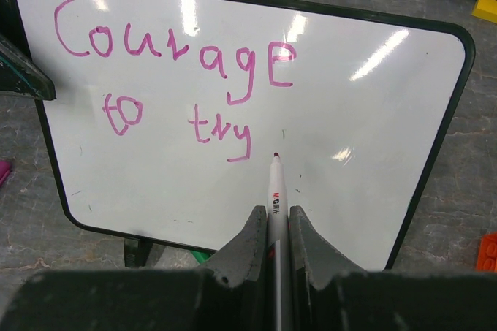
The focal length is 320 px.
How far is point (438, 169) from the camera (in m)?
0.34
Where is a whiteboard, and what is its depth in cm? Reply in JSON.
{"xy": [206, 84], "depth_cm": 21.6}
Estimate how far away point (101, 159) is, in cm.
25.5
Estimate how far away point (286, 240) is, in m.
0.12
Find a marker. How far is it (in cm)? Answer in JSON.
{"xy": [279, 314], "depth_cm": 8.5}
